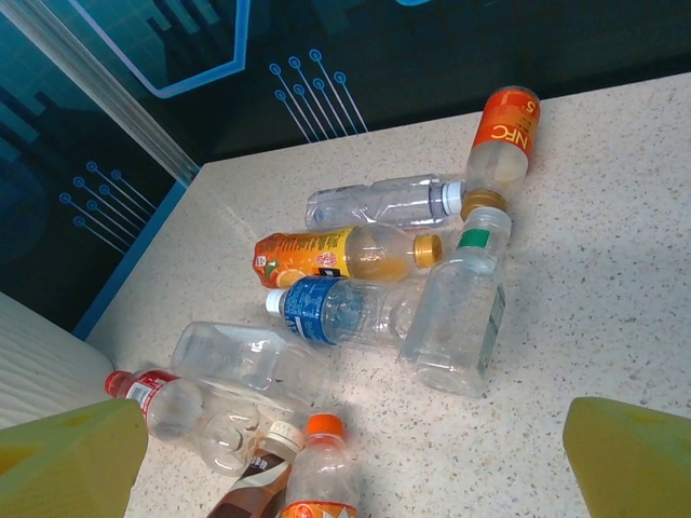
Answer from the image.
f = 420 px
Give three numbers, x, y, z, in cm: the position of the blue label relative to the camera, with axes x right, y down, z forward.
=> [-3.9, 3.6, 38.6]
